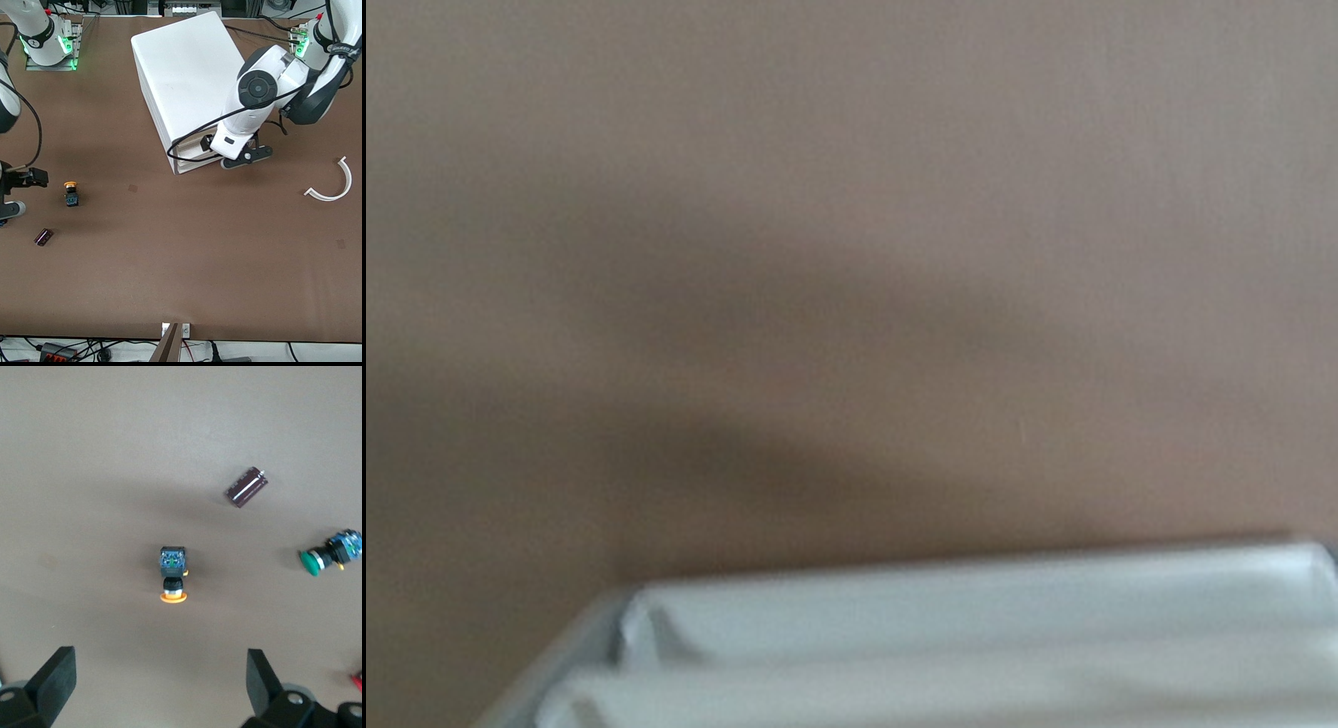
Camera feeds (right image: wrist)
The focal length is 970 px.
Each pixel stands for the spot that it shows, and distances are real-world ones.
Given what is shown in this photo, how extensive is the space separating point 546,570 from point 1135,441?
0.226 meters

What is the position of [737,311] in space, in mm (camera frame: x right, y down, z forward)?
(-39, -18, 346)

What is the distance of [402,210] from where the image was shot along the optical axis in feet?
1.160

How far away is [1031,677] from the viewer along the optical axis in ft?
0.856

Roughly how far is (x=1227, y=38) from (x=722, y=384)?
208 mm

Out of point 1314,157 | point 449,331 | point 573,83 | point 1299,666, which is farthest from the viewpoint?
point 449,331

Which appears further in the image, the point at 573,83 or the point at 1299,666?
the point at 573,83

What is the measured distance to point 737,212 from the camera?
339 millimetres

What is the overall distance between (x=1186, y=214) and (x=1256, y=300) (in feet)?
0.127

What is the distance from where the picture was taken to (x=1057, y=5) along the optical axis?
31.2 cm

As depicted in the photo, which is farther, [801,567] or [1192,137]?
[801,567]

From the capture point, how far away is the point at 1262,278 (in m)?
0.321

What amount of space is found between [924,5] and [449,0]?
0.155 metres

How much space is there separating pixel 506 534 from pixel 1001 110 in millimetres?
239

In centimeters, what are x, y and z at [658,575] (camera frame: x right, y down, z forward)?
(-7.2, 8.0, 37.2)

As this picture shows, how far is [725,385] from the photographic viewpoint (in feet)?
1.157

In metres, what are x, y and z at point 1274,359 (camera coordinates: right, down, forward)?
(0.149, -0.002, 0.326)

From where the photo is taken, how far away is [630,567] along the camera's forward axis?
37.2 cm

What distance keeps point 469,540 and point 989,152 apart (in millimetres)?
240

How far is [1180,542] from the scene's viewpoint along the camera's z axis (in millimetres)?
343

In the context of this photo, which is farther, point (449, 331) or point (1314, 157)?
point (449, 331)

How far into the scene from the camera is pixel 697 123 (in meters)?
0.335

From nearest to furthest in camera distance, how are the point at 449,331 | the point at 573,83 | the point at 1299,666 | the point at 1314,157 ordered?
the point at 1299,666 → the point at 1314,157 → the point at 573,83 → the point at 449,331
